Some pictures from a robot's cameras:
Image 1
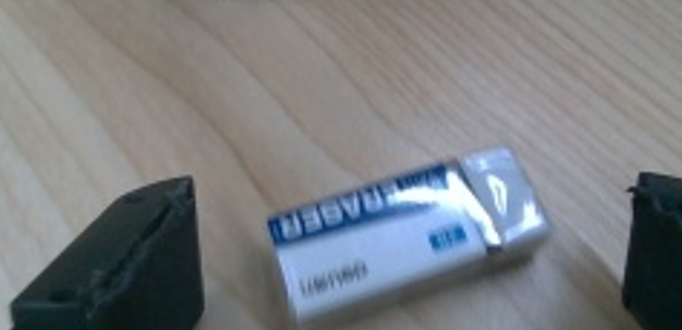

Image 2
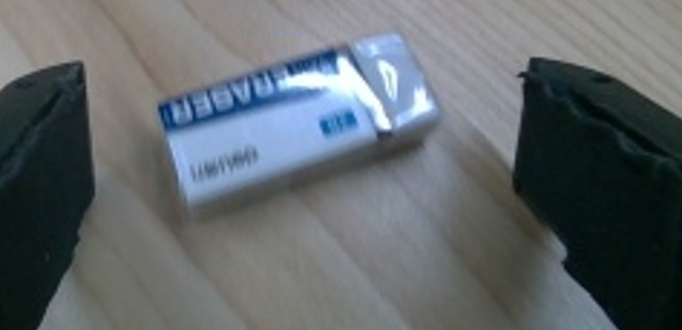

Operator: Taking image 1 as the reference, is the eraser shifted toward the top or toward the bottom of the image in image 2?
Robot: Toward the top.
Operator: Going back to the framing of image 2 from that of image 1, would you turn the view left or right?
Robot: Right.
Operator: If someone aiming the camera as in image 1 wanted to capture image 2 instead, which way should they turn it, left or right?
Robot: Right.
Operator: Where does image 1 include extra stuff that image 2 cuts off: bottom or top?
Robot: Top.
